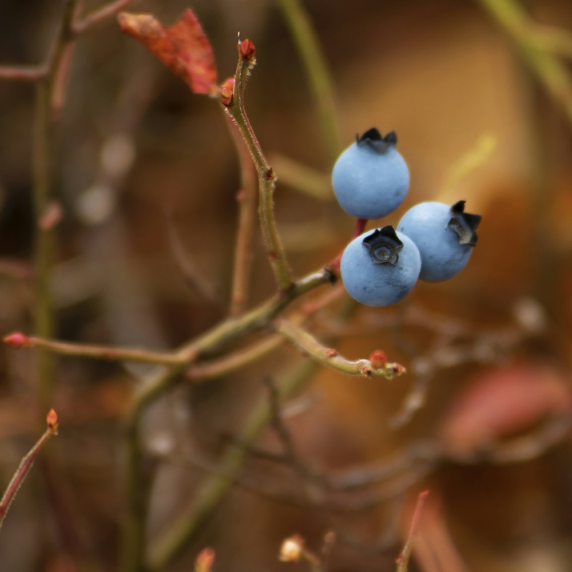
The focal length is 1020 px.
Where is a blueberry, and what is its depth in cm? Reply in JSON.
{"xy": [370, 175], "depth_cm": 11.2}
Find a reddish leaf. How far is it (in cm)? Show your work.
Position in the image: (177, 47)
Edge pixels: (122, 12), (218, 87)
Apparent span = √((218 − 122)² + (87 − 12)²) = 122 px
Physical span ≈ 1.5 cm
Distance = focal length × physical span ÷ apparent span = 1020 × 1.5 ÷ 122 = 12.5 cm
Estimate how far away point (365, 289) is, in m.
0.105
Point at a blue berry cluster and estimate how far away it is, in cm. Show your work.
Position in the image: (414, 234)
Edge pixels: (356, 138), (421, 278)
Apparent span = √((421 − 356)² + (278 − 138)²) = 154 px
Physical span ≈ 1.7 cm
Distance = focal length × physical span ÷ apparent span = 1020 × 1.7 ÷ 154 = 11.3 cm
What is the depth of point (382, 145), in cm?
11.2
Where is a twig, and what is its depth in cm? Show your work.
Position in the image: (260, 170)
Edge pixels: (239, 41), (284, 290)
Apparent span = √((284 − 239)² + (290 − 41)²) = 253 px
Physical span ≈ 2.6 cm
Distance = focal length × physical span ÷ apparent span = 1020 × 2.6 ÷ 253 = 10.5 cm
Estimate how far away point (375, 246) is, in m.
0.104
